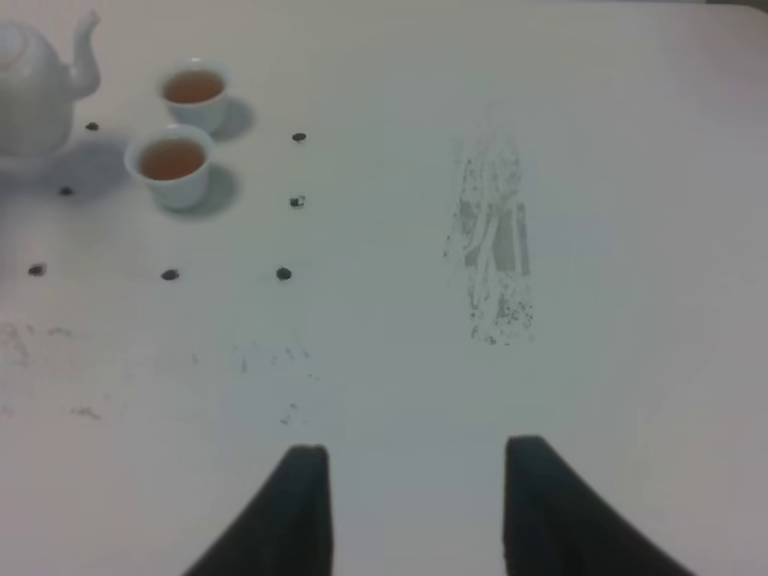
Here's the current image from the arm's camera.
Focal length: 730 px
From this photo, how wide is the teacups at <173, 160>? 55 millimeters.
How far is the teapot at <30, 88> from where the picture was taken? 450 millimeters.
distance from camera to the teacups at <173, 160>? 508 millimeters.
